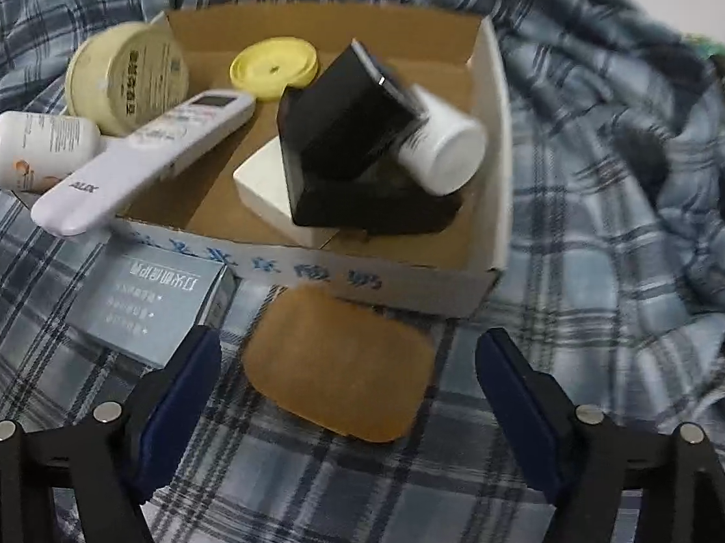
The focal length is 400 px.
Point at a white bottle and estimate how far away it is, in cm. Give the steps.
Location: (445, 150)
Opposite edges: (414, 179), (456, 109)
Span in pixels = sqrt((456 - 414)^2 + (179 - 109)^2) = 82 px
True span ≈ 3.1 cm
Distance = focal length * true span / span in pixels = 400 * 3.1 / 82 = 15.1 cm
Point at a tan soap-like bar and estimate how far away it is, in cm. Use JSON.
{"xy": [344, 367], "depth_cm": 13.6}
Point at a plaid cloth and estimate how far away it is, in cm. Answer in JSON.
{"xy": [679, 279], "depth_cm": 14.8}
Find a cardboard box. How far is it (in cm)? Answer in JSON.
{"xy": [196, 215], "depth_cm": 18.8}
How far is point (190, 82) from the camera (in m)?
0.256
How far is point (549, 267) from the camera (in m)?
0.159
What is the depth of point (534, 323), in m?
0.147
